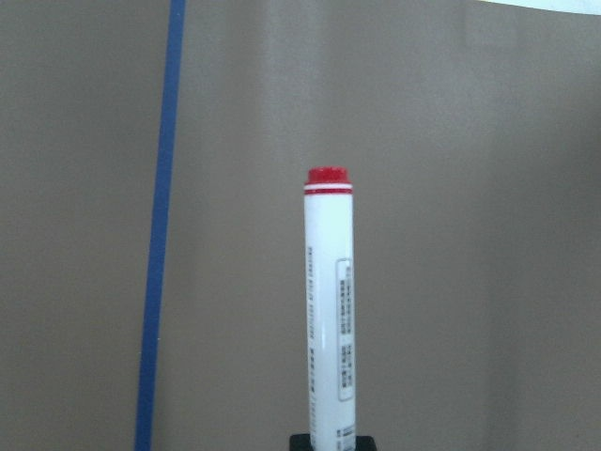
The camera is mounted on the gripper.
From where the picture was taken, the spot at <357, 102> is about 29.4cm away.
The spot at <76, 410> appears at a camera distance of 26.7cm.
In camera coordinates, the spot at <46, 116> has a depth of 27.4cm.
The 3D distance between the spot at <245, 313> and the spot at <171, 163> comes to 10.8cm.
